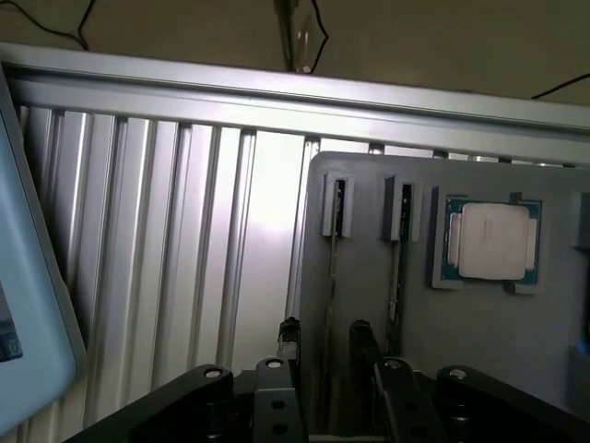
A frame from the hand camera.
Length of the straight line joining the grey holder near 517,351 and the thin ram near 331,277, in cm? 11.9 centimeters
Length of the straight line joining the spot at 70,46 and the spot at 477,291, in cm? 127.0 centimeters
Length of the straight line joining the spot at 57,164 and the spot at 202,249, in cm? 10.5 centimeters
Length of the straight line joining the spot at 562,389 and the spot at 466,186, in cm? 13.3 centimeters
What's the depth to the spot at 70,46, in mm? 1054 millimeters
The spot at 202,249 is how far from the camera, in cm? 22.3 centimeters
